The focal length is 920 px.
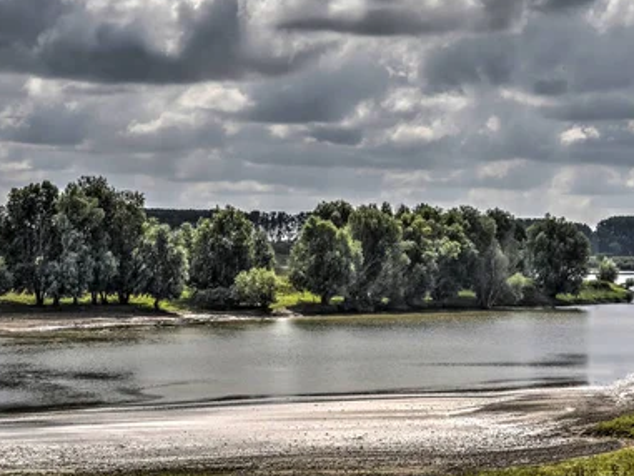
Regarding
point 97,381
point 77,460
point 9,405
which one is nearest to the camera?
point 77,460

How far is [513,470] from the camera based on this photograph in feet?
113

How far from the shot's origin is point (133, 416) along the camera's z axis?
2078 inches

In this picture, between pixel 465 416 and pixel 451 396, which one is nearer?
pixel 465 416

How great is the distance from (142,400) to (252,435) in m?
17.0

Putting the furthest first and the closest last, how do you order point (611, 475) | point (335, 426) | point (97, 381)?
point (97, 381) → point (335, 426) → point (611, 475)

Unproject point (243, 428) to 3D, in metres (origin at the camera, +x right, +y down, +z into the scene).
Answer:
(-3.73, 9.76, 47.74)

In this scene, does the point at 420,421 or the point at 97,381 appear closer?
the point at 420,421

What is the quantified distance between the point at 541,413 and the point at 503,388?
13960 millimetres

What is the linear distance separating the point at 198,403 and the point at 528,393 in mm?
21645

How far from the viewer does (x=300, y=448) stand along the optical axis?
41574 millimetres

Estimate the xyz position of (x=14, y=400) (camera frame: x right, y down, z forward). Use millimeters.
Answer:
(-19421, 10418, 60524)

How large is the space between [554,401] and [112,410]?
2666 cm

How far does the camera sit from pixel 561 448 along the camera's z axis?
131 feet

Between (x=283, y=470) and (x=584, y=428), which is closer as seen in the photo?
(x=283, y=470)

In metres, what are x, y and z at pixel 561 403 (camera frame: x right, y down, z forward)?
(14.63, 9.91, 54.74)

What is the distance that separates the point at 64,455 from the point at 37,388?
87.6 ft

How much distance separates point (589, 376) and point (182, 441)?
39148mm

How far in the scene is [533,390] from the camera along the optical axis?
2489 inches

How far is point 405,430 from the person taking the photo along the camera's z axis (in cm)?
4618

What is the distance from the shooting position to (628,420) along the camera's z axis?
4402 cm

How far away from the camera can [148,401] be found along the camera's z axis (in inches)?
2359

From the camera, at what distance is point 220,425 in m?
48.9
